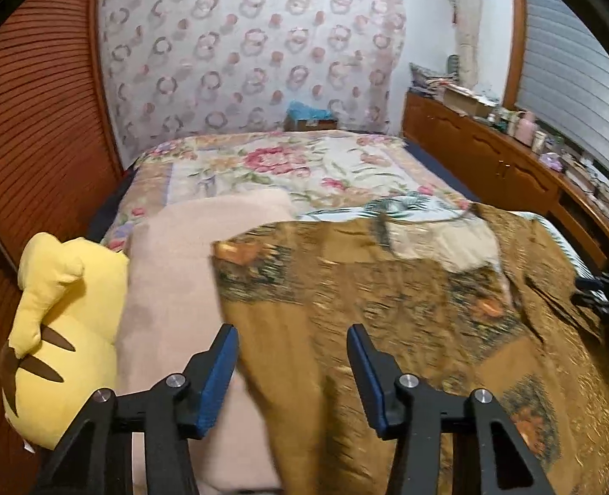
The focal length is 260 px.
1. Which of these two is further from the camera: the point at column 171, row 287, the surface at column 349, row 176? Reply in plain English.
Between the point at column 171, row 287 and the surface at column 349, row 176, the one lying at greater depth is the surface at column 349, row 176.
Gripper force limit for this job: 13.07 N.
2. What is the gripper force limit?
13.07 N
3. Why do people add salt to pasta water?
It seasons the pasta as it cooks.
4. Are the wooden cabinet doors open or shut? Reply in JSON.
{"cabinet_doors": "shut"}
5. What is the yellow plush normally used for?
Cuddling, play or decoration
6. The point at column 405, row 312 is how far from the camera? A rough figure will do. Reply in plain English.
The point at column 405, row 312 is at a depth of 19 centimeters.
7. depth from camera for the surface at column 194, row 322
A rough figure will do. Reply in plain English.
As far as I can tell, the surface at column 194, row 322 is 14 centimeters from the camera.
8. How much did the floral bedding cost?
The photo can't show what the floral bedding cost.
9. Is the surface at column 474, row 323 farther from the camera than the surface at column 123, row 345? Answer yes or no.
Yes
